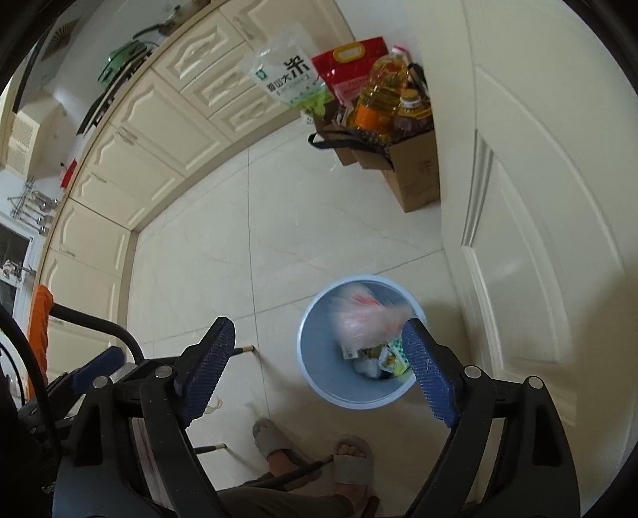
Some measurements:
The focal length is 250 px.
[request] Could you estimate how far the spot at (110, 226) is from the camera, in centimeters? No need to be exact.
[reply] ~137 centimeters
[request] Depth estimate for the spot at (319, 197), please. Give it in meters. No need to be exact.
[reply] ~0.90 meters
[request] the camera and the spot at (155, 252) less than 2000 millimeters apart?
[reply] yes
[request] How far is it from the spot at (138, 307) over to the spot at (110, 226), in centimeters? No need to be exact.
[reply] ~71 centimeters
